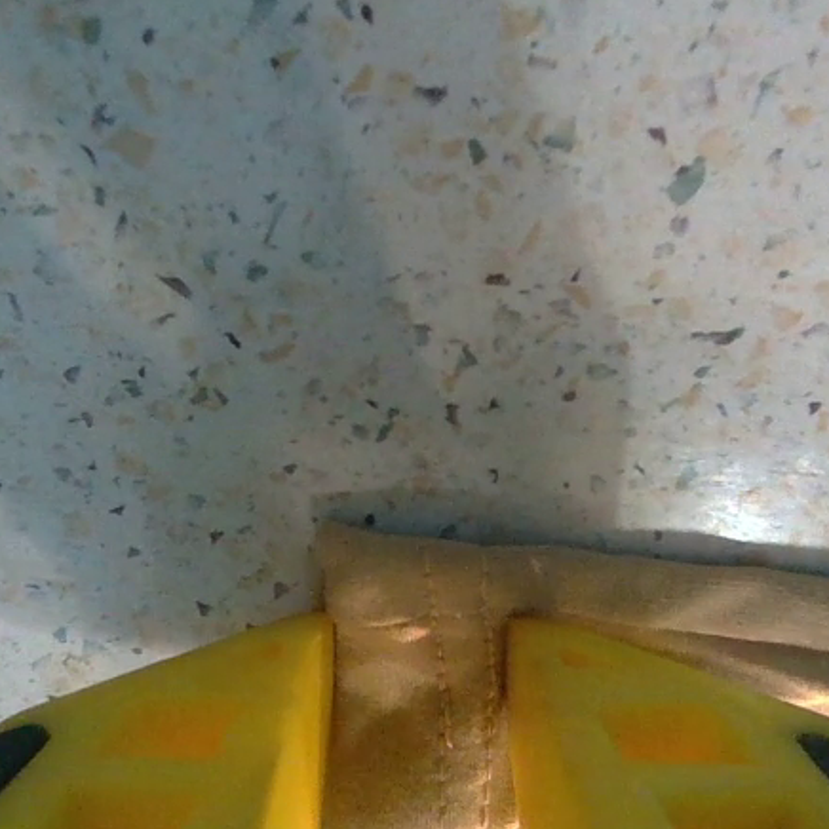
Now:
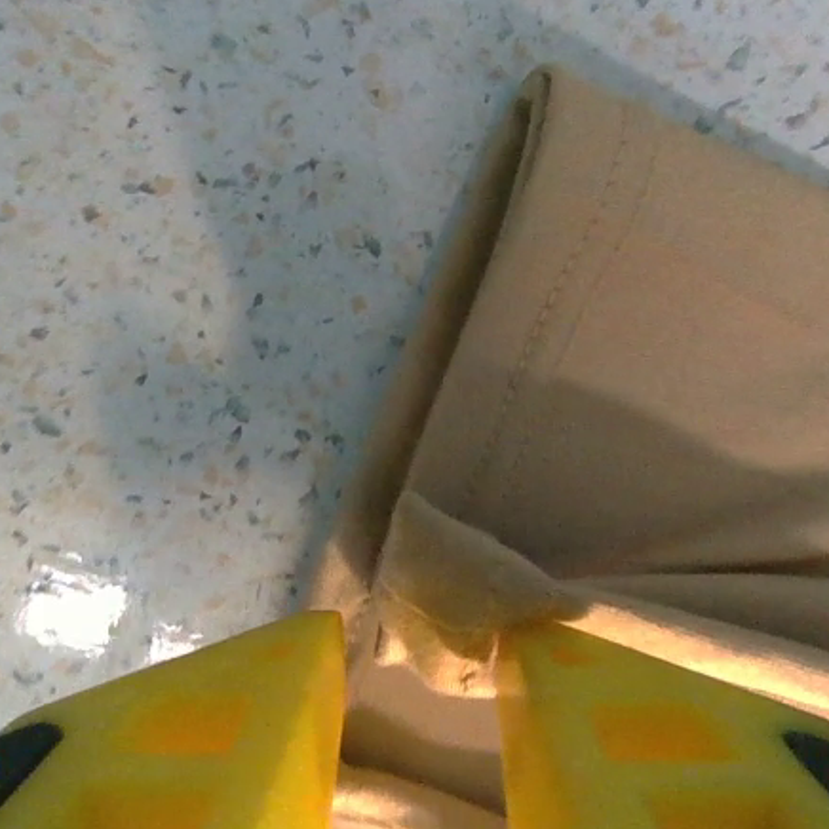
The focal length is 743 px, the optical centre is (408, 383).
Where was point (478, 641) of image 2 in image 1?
moved
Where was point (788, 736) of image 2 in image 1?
on the gripper
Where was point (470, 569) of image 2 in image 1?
moved
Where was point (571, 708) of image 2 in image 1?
on the gripper
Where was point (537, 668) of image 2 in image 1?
on the gripper
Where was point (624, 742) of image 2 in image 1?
on the gripper
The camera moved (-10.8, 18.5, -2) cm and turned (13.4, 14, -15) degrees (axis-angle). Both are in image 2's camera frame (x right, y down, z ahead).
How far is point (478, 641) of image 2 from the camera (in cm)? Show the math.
In image 1: it moved, so can't triangulate
Estimated depth ≈ 10.3 cm
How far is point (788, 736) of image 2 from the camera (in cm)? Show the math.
In image 1: it moves with the camera, so can't triangulate
Estimated depth ≈ 6.2 cm
